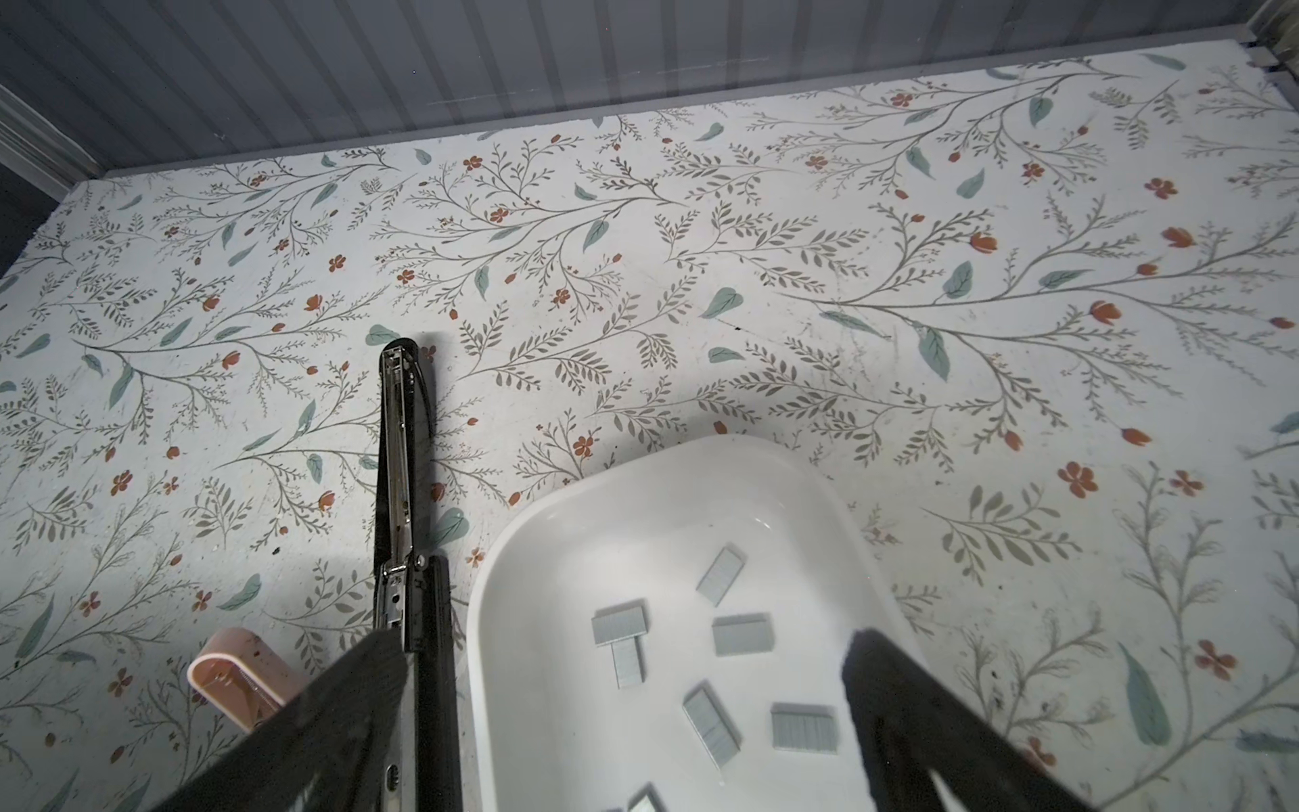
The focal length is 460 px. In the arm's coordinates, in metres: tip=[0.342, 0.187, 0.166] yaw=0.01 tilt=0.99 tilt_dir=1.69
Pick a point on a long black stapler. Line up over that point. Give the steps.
Long black stapler: pixel (398, 450)
Spot straight below the gripper: (672, 664)
Offset right in the image: about -0.157 m
Offset up in the image: about 0.107 m
Image right, in the arm's axes = (cos(yaw), sin(yaw)) = (cos(0.01), sin(0.01)) = (1.000, 0.010)
Image up, in the arm's axes = (-sin(yaw), cos(yaw)) = (-0.010, 1.000)
Move = offset right * image right + offset up * image up = -0.157 * (1.000, 0.010) + 0.107 * (-0.010, 1.000) = (-0.158, 0.105) m
Target = tip + move = (0.342, 0.187) + (-0.158, 0.105) = (0.184, 0.292) m
Length of the move = sqrt((-0.158)^2 + 0.105^2) = 0.190 m
Already lined up (within 0.02 m)? 0.190 >= 0.02, so no
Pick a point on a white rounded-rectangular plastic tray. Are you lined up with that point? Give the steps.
White rounded-rectangular plastic tray: pixel (668, 492)
Spot straight below the gripper: (672, 664)
Offset right in the image: about 0.005 m
Offset up in the image: about 0.070 m
Image right, in the arm's axes = (cos(yaw), sin(yaw)) = (cos(0.01), sin(0.01)) = (1.000, 0.010)
Image up, in the arm's axes = (-sin(yaw), cos(yaw)) = (-0.010, 1.000)
Move = offset right * image right + offset up * image up = 0.005 * (1.000, 0.010) + 0.070 * (-0.010, 1.000) = (0.004, 0.070) m
Target = tip + move = (0.342, 0.187) + (0.004, 0.070) = (0.346, 0.257) m
Length of the move = sqrt(0.004^2 + 0.070^2) = 0.070 m
Lined up (within 0.02 m)? 0.070 >= 0.02, so no
